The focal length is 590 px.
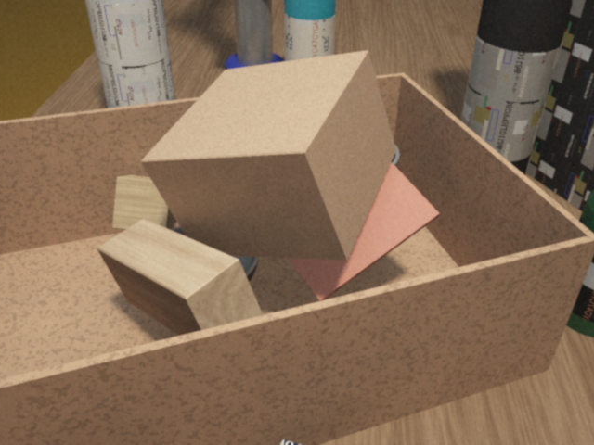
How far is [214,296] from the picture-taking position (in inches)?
13.07

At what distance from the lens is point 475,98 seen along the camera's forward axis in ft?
1.801

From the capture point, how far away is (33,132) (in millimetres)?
459

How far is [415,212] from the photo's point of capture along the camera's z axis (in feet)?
1.365

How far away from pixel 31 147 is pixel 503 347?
0.376 meters

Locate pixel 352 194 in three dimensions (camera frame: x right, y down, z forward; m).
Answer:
(0.034, -0.018, 0.362)

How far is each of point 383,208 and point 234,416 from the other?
0.182 metres

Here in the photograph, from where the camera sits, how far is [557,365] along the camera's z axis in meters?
0.414

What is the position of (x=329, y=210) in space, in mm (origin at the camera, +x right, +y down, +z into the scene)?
(19, -7, 336)

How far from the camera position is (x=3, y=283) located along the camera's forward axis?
48.2 centimetres

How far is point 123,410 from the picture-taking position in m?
0.291

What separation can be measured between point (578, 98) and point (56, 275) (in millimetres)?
487

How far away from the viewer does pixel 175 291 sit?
32.8 centimetres

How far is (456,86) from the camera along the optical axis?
31.70 inches

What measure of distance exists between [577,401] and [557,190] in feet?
0.867

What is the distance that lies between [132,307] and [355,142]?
0.220 meters

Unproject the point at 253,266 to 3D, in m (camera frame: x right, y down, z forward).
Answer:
(-0.032, 0.033, 0.448)
